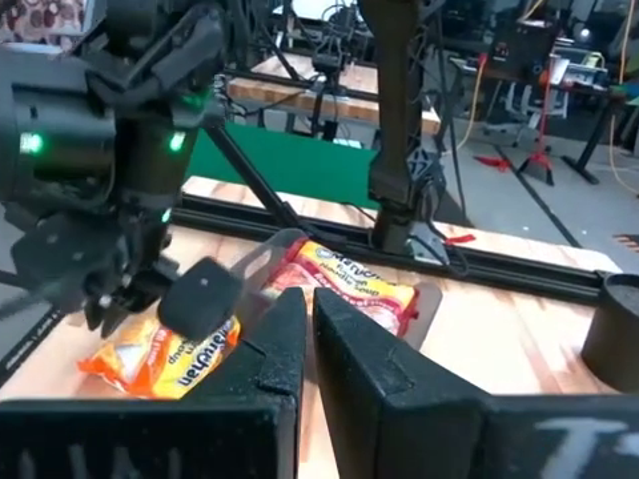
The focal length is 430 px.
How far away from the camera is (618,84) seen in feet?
12.07

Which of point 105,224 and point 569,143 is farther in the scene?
point 569,143

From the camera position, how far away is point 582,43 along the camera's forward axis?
3.57 meters

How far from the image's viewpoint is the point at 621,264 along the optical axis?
2.56 meters

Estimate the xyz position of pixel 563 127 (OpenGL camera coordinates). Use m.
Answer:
(2.209, 1.025, -4.199)

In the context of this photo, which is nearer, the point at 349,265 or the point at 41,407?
the point at 41,407

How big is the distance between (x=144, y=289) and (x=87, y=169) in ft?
0.36

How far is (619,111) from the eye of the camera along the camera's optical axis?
4135 mm

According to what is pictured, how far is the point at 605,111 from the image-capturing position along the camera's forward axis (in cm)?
377.0

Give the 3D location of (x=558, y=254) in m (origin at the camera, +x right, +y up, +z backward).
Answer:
(0.377, -0.024, -0.734)

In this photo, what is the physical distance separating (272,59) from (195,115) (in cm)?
178.2

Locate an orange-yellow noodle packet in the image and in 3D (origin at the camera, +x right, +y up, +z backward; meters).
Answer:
(165,359), at (-0.137, -0.107, -0.379)

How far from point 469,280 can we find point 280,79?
125.3cm

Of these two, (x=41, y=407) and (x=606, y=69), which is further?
(x=606, y=69)

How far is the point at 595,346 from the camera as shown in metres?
0.51

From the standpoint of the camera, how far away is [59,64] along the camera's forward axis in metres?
0.21

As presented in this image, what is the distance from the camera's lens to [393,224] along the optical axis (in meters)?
0.62

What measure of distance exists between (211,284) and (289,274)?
13.4cm
